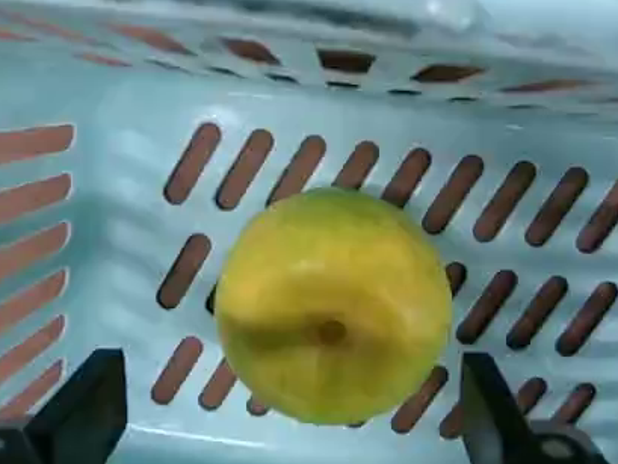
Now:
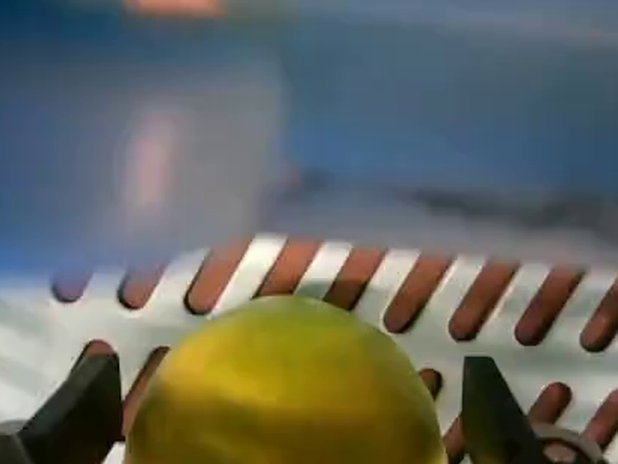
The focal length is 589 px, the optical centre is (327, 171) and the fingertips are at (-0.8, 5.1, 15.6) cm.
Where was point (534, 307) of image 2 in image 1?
[540, 216]
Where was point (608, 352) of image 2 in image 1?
[597, 253]
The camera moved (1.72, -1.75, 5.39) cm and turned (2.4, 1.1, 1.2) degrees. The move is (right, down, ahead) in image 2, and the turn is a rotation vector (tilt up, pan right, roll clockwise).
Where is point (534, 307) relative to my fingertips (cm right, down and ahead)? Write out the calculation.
Same point in image 1: (540, 216)
Lens distortion: small
Without the rotation = (540, 216) rotated by (-2.4, -1.1, -1.2) degrees = (529, 236)
Parallax in y = 236 - 307 = -71 px
Pixels from centre = 236 - 171 = 65 px
Depth = (focal length · move down - pixels from centre · move ahead) / parallax = (589 · (-1.75) - 65 · 5.39) / (-71) = (-1030.75 - 350.35) / (-71) = -1381.1 / (-71) = 19.5 cm
Right of the camera = (x - centre x) · depth / focal length = (534 - 327) · 19.5 / 589 = 6.9 cm
Down from the camera = (y - centre y) · depth / focal length = (307 - 171) · 19.5 / 589 = 4.5 cm
Offset = (right, down, depth) - fingertips = (6.9, 4.5, 19.5) - (-0.8, 5.1, 15.6) = (7.7, -0.6, 3.9) cm
If I closed now, would that point be between the fingertips? no
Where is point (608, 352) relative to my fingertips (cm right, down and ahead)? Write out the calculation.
Same point in image 1: (597, 253)
Lens distortion: small
Without the rotation = (597, 253) rotated by (-2.4, -1.1, -1.2) degrees = (587, 272)
Parallax in y = 272 - 352 = -80 px
Pixels from centre = 272 - 171 = 101 px
Depth = (focal length · move down - pixels from centre · move ahead) / parallax = (589 · (-1.75) - 101 · 5.39) / (-80) = (-1030.75 - 544.39) / (-80) = -1575.14 / (-80) = 19.7 cm
Right of the camera = (x - centre x) · depth / focal length = (608 - 327) · 19.7 / 589 = 9.4 cm
Down from the camera = (y - centre y) · depth / focal length = (352 - 171) · 19.7 / 589 = 6.1 cm
Offset = (right, down, depth) - fingertips = (9.4, 6.1, 19.7) - (-0.8, 5.1, 15.6) = (10.2, 1.0, 4.1) cm
If I closed now, would that point be between the fingertips? no
